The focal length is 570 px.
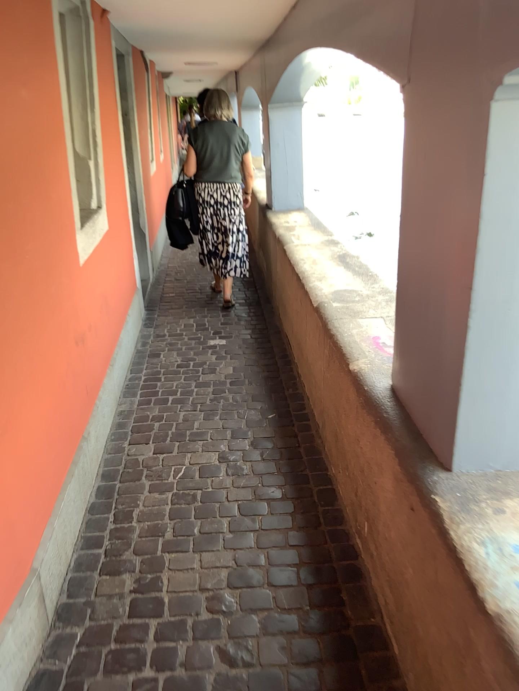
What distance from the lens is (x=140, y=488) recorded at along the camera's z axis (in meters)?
2.34

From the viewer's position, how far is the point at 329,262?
3.31 metres

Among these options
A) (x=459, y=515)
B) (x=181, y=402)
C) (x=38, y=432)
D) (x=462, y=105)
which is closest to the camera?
(x=462, y=105)

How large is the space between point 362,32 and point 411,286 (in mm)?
920

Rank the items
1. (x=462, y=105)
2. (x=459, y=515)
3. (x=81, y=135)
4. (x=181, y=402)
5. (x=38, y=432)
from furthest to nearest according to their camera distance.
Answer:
1. (x=181, y=402)
2. (x=81, y=135)
3. (x=38, y=432)
4. (x=459, y=515)
5. (x=462, y=105)

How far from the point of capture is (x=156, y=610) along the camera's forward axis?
174 centimetres

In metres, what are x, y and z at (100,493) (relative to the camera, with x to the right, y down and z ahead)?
(-0.64, 0.63, 2.31)

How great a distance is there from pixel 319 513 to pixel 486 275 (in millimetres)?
1280

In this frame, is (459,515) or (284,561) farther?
(284,561)

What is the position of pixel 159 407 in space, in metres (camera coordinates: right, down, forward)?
(-0.52, 0.37, 3.01)

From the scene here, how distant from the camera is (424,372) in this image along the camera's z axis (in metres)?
1.47

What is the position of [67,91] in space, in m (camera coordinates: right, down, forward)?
(-0.79, -1.03, 2.38)

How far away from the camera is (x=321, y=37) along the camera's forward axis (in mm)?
2430

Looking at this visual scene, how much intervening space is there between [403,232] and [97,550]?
57.9 inches

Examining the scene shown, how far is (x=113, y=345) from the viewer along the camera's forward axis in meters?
3.01

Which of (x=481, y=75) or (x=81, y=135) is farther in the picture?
(x=81, y=135)

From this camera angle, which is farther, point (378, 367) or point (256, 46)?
point (256, 46)

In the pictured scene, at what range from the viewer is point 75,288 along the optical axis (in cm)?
226

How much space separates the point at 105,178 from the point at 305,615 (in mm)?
2437

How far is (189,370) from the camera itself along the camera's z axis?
3451 millimetres

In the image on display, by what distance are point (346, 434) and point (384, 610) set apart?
24.1 inches

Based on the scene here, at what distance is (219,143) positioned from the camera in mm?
4328

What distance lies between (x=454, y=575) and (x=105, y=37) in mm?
3241
